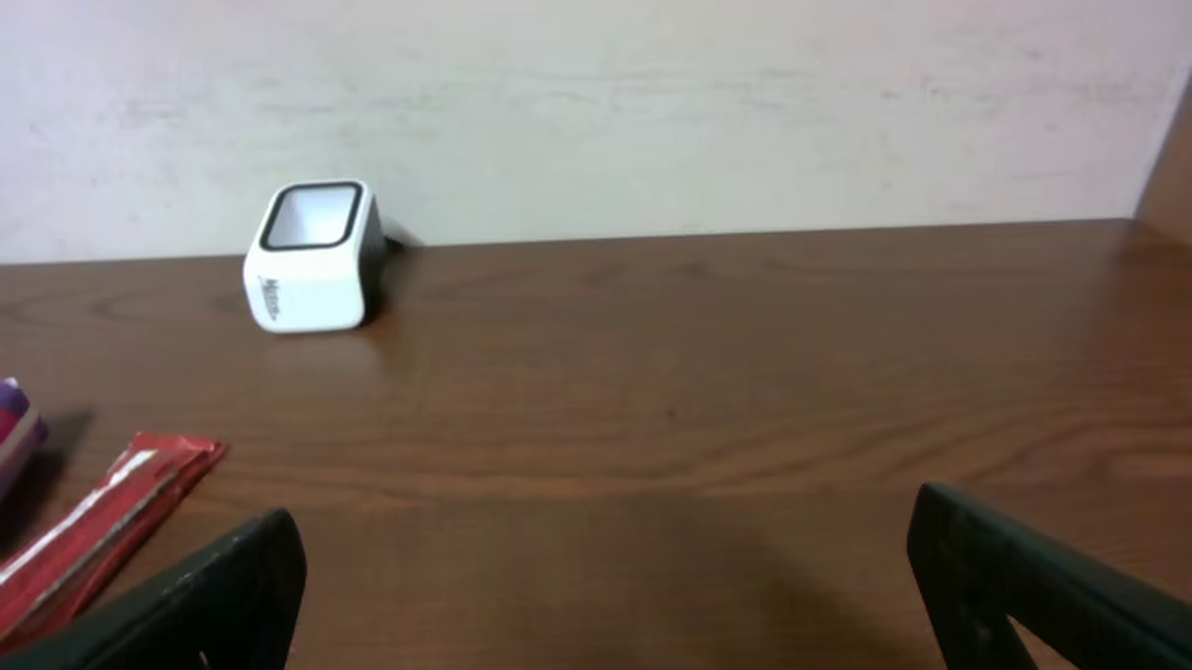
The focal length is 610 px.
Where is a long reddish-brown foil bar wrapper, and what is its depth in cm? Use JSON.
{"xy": [56, 576], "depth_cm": 26.5}
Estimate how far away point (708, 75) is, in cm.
53.7
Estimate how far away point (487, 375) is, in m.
0.423
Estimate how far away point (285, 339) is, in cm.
47.4
